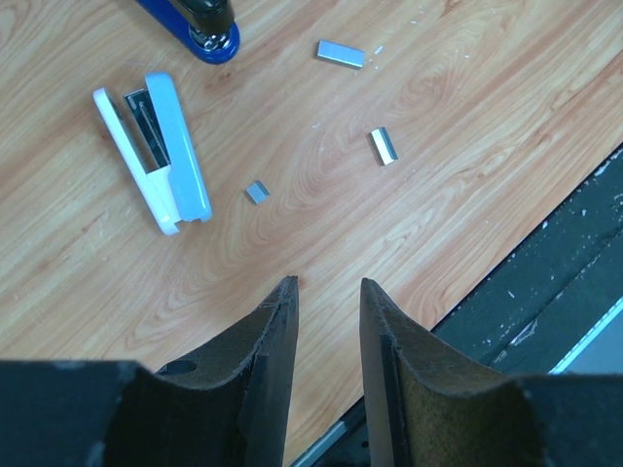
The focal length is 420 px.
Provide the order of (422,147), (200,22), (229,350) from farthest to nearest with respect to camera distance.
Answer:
(422,147), (200,22), (229,350)

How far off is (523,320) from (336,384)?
184mm

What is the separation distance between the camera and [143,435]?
0.114 ft

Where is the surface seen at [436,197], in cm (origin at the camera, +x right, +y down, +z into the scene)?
(10.7, -3.0, 35.6)

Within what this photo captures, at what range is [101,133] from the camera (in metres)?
0.303

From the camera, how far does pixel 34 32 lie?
28.9 centimetres

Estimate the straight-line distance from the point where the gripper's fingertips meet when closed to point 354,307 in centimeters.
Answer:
21.0

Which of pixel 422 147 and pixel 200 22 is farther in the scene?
pixel 422 147

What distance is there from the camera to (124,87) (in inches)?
11.91

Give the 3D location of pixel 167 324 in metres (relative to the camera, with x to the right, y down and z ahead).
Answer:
(-0.109, 0.069, 0.325)

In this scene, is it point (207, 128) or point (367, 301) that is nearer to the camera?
point (367, 301)

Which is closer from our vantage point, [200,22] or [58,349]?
[200,22]

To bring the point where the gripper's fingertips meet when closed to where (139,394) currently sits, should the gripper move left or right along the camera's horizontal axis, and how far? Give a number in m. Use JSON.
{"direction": "left", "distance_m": 0.020}

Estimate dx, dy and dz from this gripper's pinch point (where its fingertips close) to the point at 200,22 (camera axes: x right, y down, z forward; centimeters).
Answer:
(-7.3, -14.6, 10.8)

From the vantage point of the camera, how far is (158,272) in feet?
1.049

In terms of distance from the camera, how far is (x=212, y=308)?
1.083 feet

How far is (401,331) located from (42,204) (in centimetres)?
29.5

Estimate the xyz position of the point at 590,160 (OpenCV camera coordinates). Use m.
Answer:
(0.263, -0.069, 0.382)

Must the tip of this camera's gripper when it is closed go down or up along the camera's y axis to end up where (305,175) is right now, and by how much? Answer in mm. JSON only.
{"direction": "up", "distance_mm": 64}

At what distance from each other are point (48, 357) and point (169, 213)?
14.2 centimetres

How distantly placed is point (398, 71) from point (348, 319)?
208 mm

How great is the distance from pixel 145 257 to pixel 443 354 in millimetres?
278

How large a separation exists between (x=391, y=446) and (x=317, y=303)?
0.906 ft

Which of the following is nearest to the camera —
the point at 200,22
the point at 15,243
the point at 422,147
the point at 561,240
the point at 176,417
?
the point at 176,417

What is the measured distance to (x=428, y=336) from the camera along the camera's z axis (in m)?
0.093

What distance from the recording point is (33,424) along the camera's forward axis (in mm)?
31

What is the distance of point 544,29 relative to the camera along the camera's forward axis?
35.9 cm
